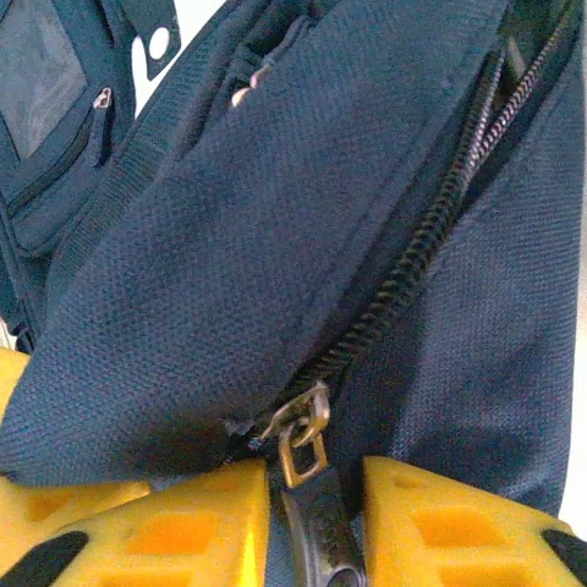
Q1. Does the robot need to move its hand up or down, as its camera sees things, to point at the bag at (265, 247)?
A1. Up

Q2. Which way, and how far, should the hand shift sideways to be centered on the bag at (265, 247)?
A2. 0.8 centimetres left

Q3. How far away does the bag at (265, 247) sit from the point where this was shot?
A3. 7.8 centimetres

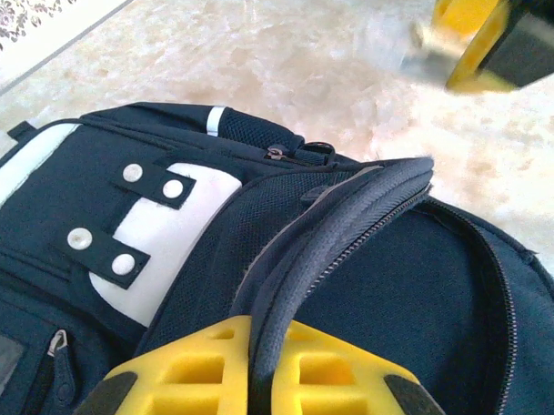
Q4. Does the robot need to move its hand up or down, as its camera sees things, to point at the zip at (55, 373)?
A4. Down

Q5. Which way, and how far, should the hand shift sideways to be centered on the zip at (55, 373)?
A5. 10.9 centimetres left

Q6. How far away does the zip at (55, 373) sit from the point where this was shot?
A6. 19.0 centimetres

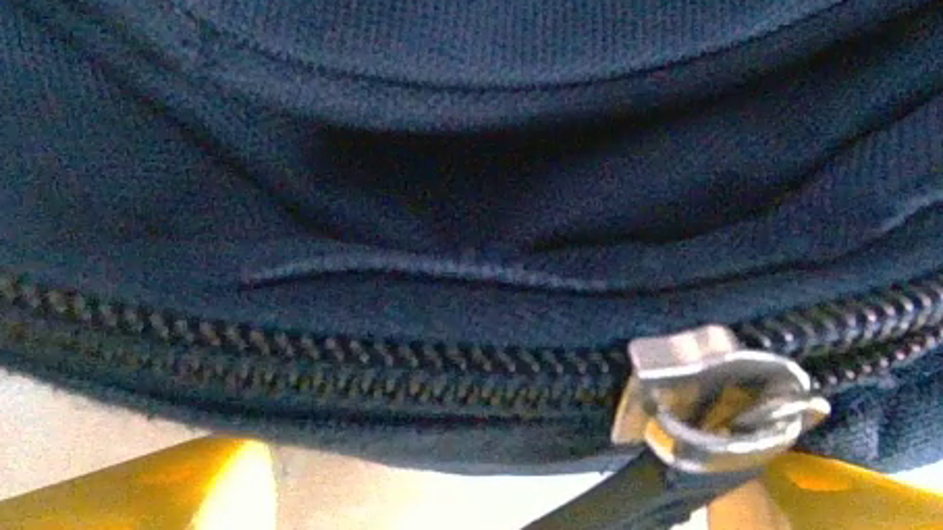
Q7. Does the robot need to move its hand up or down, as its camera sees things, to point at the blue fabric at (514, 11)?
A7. Up

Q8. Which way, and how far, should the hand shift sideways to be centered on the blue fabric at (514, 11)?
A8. 0.2 centimetres right

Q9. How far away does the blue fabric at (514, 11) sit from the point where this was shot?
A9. 8.5 centimetres

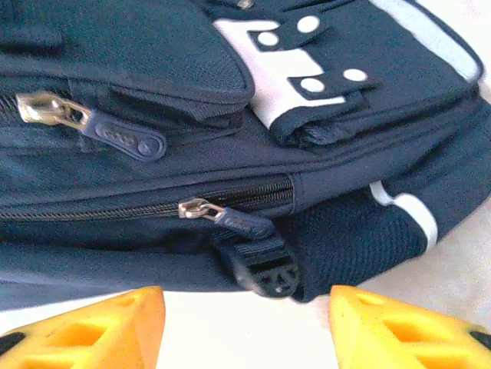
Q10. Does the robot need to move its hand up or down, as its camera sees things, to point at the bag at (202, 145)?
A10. Up

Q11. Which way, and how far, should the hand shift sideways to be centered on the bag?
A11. 2.0 centimetres left

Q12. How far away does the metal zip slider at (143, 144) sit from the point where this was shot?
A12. 11.9 centimetres

